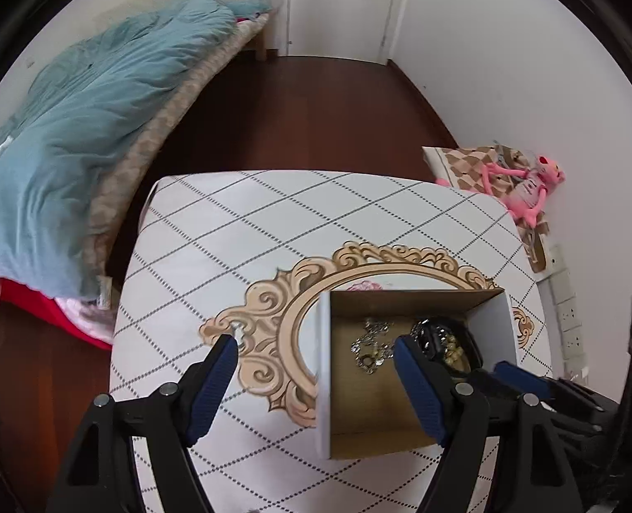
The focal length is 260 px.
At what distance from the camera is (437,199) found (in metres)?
0.330

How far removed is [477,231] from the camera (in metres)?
0.311

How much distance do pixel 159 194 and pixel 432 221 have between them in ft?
1.223

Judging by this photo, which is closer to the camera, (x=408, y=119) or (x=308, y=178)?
(x=308, y=178)

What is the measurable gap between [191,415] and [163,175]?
1116 millimetres

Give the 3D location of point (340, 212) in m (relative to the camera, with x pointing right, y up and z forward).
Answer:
(0.030, 0.053, 0.301)

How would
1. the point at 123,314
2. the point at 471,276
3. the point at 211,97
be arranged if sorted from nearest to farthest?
the point at 123,314 → the point at 471,276 → the point at 211,97

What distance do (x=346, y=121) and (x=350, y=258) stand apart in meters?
1.137

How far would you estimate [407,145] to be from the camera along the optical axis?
1118mm

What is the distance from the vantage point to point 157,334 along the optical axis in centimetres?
21.3

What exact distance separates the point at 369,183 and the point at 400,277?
0.451 feet

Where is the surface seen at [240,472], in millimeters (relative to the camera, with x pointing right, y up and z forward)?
(-68, -194, 160)

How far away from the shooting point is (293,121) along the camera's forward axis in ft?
3.686

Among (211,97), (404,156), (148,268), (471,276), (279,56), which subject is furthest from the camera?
(279,56)

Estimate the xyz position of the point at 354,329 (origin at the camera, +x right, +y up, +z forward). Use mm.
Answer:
(37, -70, 234)

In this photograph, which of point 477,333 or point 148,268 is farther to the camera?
point 148,268

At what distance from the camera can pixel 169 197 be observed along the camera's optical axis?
0.295m

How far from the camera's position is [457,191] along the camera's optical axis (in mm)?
344

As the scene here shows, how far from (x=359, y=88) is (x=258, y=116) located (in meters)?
0.750

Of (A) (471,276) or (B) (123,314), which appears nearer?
(B) (123,314)

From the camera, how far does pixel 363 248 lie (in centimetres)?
28.0

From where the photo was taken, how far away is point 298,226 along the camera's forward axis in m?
0.286

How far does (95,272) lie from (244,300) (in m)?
0.264
